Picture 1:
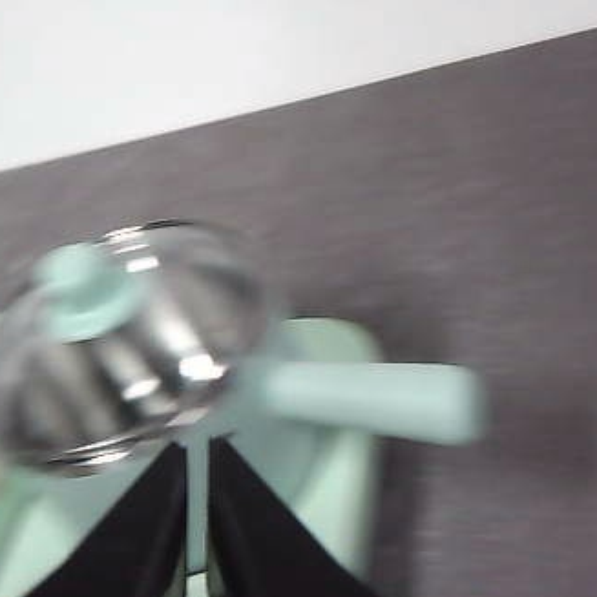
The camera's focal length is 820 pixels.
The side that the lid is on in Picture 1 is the left.
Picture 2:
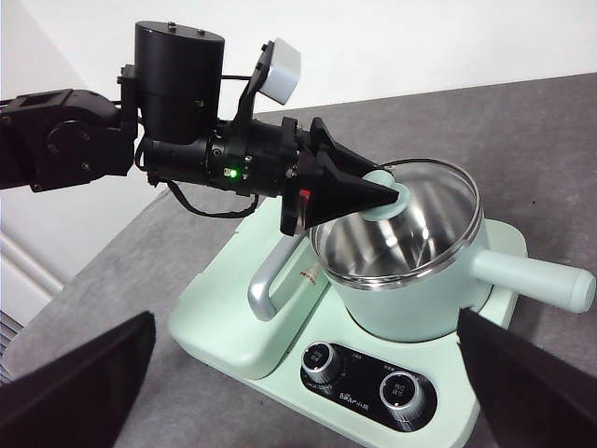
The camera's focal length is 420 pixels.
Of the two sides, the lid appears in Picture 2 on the right.
